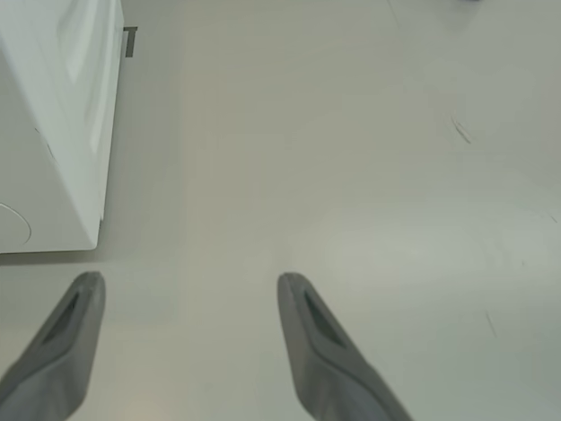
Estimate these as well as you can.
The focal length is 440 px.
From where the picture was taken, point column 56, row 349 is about 7.4 cm away.
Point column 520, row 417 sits 42.9 cm from the camera.
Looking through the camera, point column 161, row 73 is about 70.0 cm away.
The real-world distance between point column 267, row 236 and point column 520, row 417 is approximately 29.7 cm.
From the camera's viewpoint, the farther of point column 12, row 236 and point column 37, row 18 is point column 12, row 236.
